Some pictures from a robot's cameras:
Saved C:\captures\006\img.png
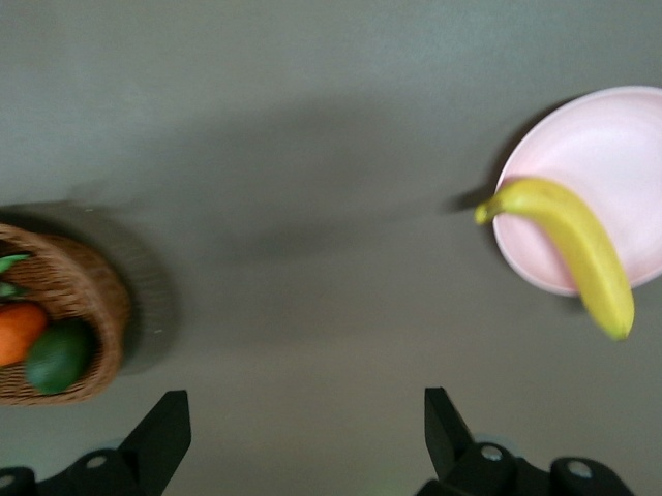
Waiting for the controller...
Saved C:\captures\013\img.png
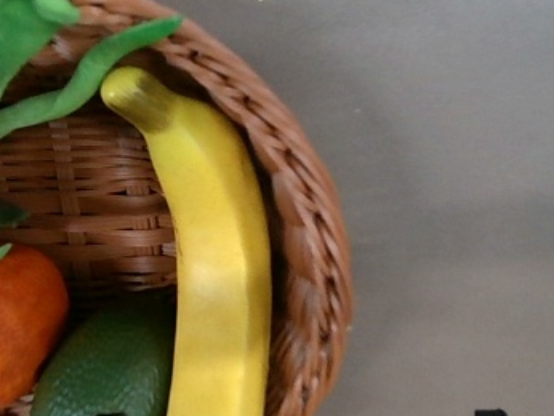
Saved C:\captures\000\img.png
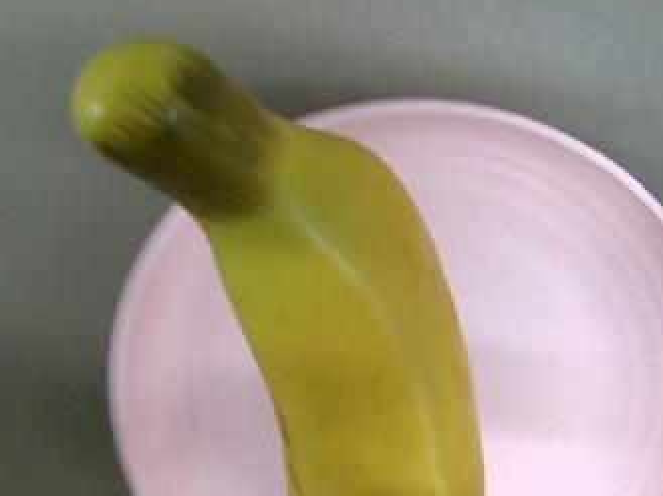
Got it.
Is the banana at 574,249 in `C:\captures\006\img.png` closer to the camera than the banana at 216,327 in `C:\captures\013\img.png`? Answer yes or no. No
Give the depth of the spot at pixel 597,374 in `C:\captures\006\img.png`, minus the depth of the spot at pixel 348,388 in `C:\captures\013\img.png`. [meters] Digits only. 0.135
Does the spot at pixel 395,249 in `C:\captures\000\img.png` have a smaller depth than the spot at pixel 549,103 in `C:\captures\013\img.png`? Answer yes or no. Yes
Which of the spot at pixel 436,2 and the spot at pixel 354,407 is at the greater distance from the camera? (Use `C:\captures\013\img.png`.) spot at pixel 354,407
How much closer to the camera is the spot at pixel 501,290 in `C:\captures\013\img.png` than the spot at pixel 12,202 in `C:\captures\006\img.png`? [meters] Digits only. 0.152
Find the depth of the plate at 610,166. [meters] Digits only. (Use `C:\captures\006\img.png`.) 0.381
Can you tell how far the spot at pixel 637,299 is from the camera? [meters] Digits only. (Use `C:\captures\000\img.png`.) 0.240
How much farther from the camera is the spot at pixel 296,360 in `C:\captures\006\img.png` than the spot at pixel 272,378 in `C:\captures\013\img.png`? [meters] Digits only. 0.241
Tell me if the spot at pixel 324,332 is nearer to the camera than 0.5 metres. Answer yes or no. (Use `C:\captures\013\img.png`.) Yes
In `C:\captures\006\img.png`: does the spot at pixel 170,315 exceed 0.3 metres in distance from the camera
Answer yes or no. Yes
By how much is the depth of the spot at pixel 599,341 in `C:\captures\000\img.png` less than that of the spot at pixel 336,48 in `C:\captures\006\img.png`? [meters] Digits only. 0.124
